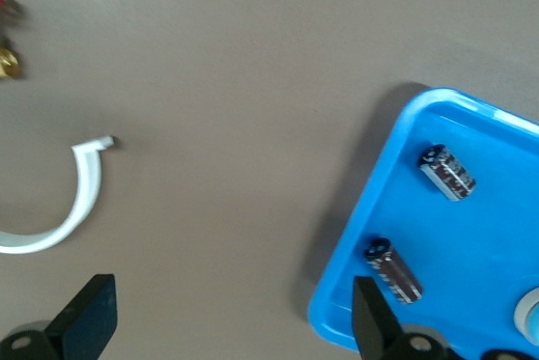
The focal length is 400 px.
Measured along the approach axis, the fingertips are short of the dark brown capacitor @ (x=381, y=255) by 0.204 metres.
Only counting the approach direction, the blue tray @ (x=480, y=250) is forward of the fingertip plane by 0.232 metres.
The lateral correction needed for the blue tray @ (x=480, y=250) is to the right.
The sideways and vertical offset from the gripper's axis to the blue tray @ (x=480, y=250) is 0.232 metres to the right and 0.064 metres down.
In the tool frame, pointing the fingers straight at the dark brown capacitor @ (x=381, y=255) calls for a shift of 0.124 metres to the right and 0.058 metres down.
